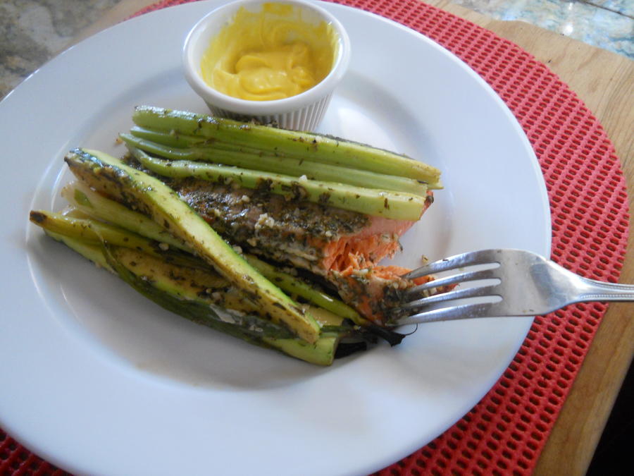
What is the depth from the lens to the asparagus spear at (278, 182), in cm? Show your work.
Edges: (138, 162), (427, 208)
True size across the line of sight ≈ 12.8 cm
Apparent size = √((427 - 138)² + (208 - 162)²) = 293 px
Focal length ≈ 680 px
Depth = focal length · true size / apparent size = 680 · 12.8 / 293 = 29.7 cm
